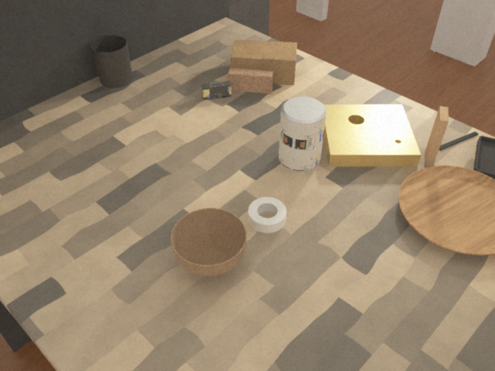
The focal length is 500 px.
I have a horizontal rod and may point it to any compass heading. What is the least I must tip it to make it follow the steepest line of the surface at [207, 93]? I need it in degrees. 89
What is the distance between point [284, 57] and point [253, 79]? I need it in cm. 8.0
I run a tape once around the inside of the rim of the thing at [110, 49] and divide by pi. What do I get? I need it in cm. 7.0
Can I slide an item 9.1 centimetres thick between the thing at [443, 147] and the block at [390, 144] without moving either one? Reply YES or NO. NO
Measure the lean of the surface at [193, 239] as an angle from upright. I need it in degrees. 44
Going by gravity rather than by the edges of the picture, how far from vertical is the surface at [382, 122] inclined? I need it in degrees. 90
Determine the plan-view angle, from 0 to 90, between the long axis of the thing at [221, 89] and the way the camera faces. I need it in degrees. 78
